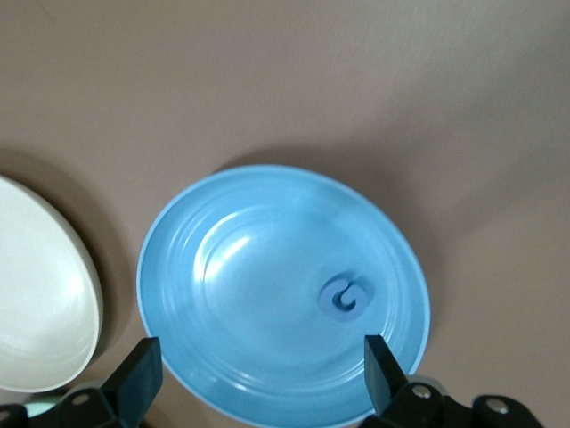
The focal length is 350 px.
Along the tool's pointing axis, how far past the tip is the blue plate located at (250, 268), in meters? Along where the gripper points, the separation between its tips and the blue plate located at (250, 268) is 0.09 meters.
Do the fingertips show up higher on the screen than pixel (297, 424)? Yes.
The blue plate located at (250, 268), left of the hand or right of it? Relative to the end effector, the blue plate located at (250, 268) falls on the left.
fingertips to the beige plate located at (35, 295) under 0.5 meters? yes
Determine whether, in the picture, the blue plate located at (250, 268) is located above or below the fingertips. In the picture, the blue plate located at (250, 268) is above the fingertips.
